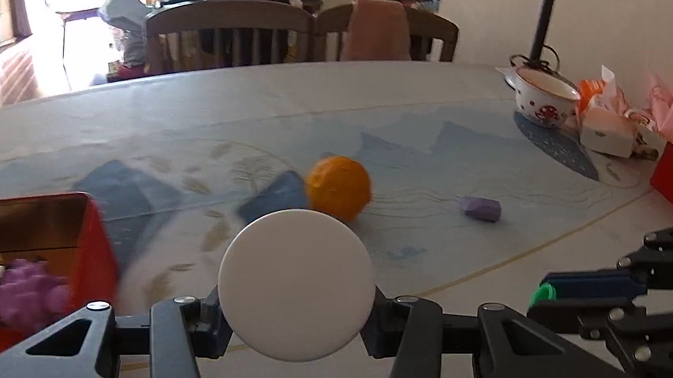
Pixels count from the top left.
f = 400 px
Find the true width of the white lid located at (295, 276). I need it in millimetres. 42 mm
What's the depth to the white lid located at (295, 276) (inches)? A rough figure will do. 4 in
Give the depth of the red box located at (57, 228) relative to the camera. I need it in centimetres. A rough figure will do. 26 cm
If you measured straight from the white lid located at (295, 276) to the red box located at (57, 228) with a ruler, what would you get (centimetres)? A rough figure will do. 24 cm
